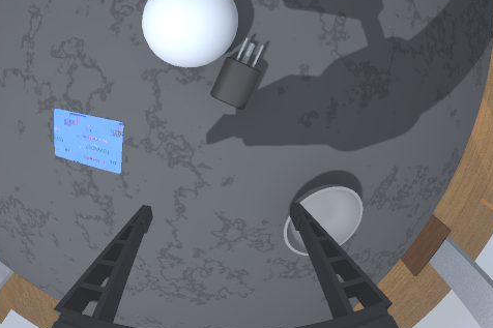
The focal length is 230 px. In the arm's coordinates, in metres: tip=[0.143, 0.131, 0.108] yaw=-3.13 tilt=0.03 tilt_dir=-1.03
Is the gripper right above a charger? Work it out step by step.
Charger: at (237, 79)
Spot straight below the gripper: (221, 155)
Offset right in the image ≈ 0.012 m
Offset up in the image ≈ 0.070 m
Image right, in the arm's axes = (cos(yaw), sin(yaw)) = (cos(-3.13), sin(-3.13)) = (-1.000, -0.012)
Image up, in the arm's axes = (-sin(yaw), cos(yaw)) = (0.012, -1.000)
Move = offset right × image right + offset up × image up = 0.012 × (-1.000, -0.012) + 0.070 × (0.012, -1.000) = (-0.011, -0.070) m
New position = tip + move = (0.143, 0.131) + (-0.011, -0.070) = (0.132, 0.061) m
Distance to move = √((-0.011)² + (-0.070)²) = 0.071 m
Lined up (within 0.02 m)? 0.071 ≥ 0.02, so no
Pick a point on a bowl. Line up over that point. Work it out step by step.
Bowl: at (328, 212)
Spot straight below the gripper: (221, 155)
Offset right in the image ≈ 0.115 m
Offset up in the image ≈ -0.068 m
Image right, in the arm's axes = (cos(yaw), sin(yaw)) = (cos(-3.13), sin(-3.13)) = (-1.000, -0.012)
Image up, in the arm's axes = (-sin(yaw), cos(yaw)) = (0.012, -1.000)
Move = offset right × image right + offset up × image up = 0.115 × (-1.000, -0.012) + (-0.068) × (0.012, -1.000) = (-0.116, 0.067) m
New position = tip + move = (0.143, 0.131) + (-0.116, 0.067) = (0.027, 0.198) m
Distance to move = √((-0.116)² + 0.067²) = 0.134 m
Lined up already (within 0.02 m)? 0.134 ≥ 0.02, so no
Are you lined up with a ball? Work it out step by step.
Ball: at (190, 21)
Spot straight below the gripper: (221, 155)
Offset right in the image ≈ -0.017 m
Offset up in the image ≈ 0.105 m
Image right, in the arm's axes = (cos(yaw), sin(yaw)) = (cos(-3.13), sin(-3.13)) = (-1.000, -0.012)
Image up, in the arm's axes = (-sin(yaw), cos(yaw)) = (0.012, -1.000)
Move = offset right × image right + offset up × image up = -0.017 × (-1.000, -0.012) + 0.105 × (0.012, -1.000) = (0.018, -0.105) m
New position = tip + move = (0.143, 0.131) + (0.018, -0.105) = (0.161, 0.026) m
Distance to move = √(0.018² + (-0.105)²) = 0.107 m
Lined up (within 0.02 m)? 0.107 ≥ 0.02, so no
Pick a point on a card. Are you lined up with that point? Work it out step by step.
Card: at (88, 140)
Spot straight below the gripper: (221, 155)
Offset right in the image ≈ -0.134 m
Offset up in the image ≈ 0.016 m
Image right, in the arm's axes = (cos(yaw), sin(yaw)) = (cos(-3.13), sin(-3.13)) = (-1.000, -0.012)
Image up, in the arm's axes = (-sin(yaw), cos(yaw)) = (0.012, -1.000)
Move = offset right × image right + offset up × image up = -0.134 × (-1.000, -0.012) + 0.016 × (0.012, -1.000) = (0.134, -0.014) m
New position = tip + move = (0.143, 0.131) + (0.134, -0.014) = (0.277, 0.117) m
Distance to move = √(0.134² + (-0.014)²) = 0.135 m
Lined up (within 0.02 m)? 0.135 ≥ 0.02, so no
